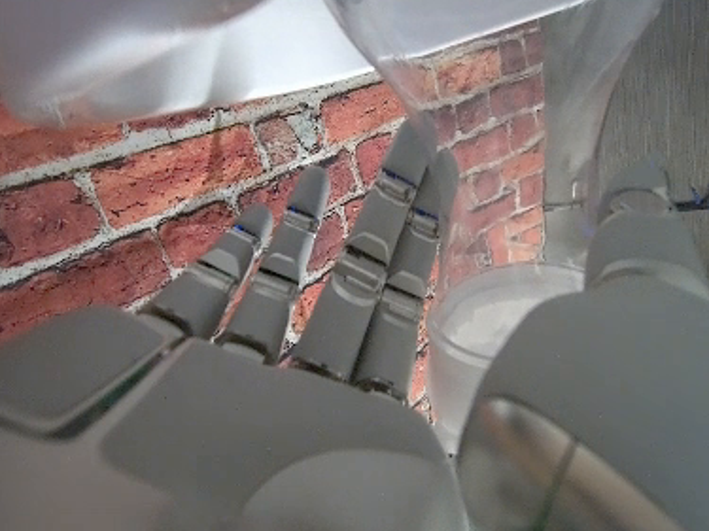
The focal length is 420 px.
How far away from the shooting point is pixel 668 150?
1591mm

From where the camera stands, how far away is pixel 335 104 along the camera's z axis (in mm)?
585

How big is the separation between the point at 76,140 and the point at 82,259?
104 millimetres

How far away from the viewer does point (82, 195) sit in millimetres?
412

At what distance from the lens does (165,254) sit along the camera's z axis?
0.461 meters

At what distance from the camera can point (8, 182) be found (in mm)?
378

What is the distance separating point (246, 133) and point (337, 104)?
0.148m

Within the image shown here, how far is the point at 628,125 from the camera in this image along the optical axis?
1637 mm

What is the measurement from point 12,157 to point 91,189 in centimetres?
6.2

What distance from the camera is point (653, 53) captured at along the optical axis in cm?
151.4

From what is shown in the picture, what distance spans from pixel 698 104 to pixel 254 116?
1730mm

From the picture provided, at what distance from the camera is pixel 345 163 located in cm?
60.9

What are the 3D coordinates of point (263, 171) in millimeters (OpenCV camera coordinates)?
(-110, -107, 520)

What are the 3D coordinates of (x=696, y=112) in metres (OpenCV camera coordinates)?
(1.260, -0.520, 1.497)

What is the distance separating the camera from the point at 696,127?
151.3 cm

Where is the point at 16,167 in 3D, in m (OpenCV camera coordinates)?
(-0.295, -0.079, 0.380)

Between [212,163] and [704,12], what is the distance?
5.830ft

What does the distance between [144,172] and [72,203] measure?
69 millimetres
